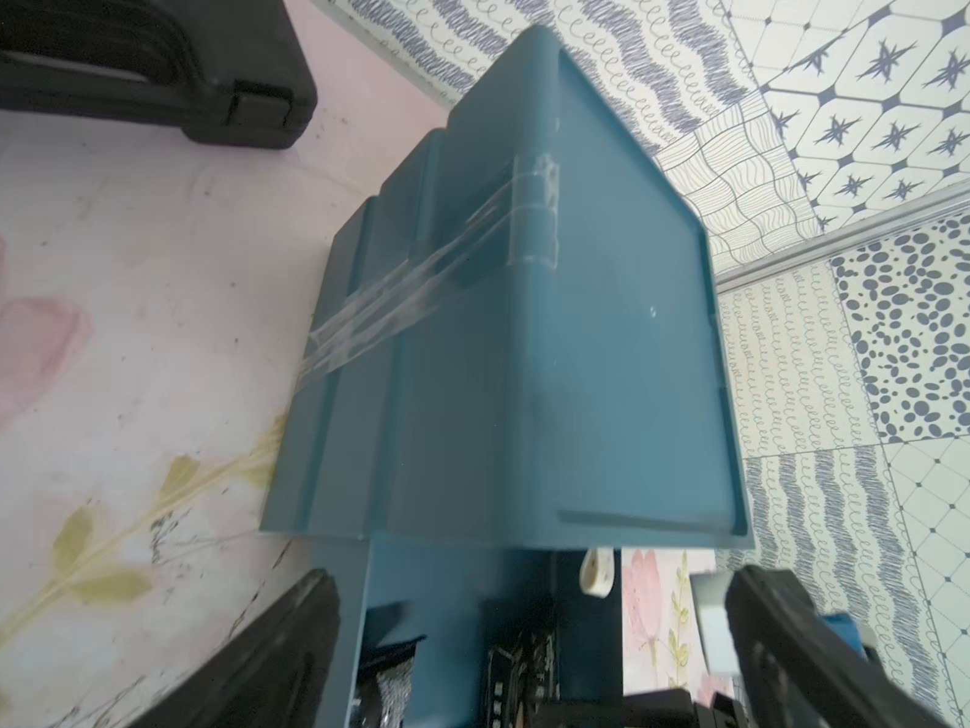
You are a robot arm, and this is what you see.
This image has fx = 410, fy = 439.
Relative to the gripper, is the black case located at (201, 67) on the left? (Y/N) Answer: Y.
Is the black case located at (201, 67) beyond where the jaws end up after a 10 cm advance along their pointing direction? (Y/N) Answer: Y.
